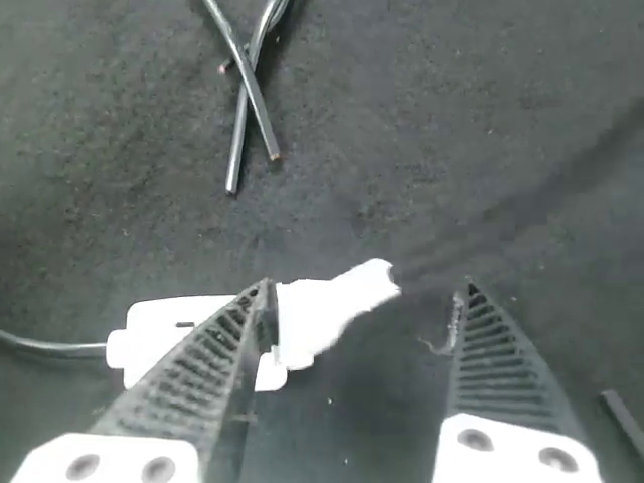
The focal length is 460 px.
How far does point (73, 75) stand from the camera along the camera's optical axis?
0.597 ft

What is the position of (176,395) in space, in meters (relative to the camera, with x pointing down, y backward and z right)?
(0.031, -0.088, -0.027)

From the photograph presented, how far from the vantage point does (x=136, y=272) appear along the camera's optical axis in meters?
0.16

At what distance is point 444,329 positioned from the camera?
0.527 ft

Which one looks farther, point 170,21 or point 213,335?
point 170,21

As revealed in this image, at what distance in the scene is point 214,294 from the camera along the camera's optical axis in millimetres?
162

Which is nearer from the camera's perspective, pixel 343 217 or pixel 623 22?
pixel 343 217

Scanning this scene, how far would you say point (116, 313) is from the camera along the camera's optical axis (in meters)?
0.16

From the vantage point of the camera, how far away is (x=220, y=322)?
111mm

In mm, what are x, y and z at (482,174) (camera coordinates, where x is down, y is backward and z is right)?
(-23, -174, 63)

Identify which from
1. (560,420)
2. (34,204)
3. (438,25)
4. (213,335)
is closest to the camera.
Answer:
(560,420)

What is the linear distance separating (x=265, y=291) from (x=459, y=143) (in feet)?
0.33

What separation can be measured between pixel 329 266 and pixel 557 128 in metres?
0.10

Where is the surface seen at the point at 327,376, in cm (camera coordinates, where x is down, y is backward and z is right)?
(4.9, -15.7, 0.4)

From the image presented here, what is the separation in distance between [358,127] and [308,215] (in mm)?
41

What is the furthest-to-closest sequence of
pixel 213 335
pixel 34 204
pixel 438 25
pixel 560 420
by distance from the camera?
1. pixel 438 25
2. pixel 34 204
3. pixel 213 335
4. pixel 560 420

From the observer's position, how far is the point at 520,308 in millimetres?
162

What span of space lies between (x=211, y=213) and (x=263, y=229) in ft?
0.07

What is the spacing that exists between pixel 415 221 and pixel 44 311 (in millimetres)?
135

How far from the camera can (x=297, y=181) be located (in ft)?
0.56

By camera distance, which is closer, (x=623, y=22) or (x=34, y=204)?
(x=34, y=204)

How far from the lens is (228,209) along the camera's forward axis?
168 millimetres

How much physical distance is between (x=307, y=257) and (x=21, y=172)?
11.2 centimetres
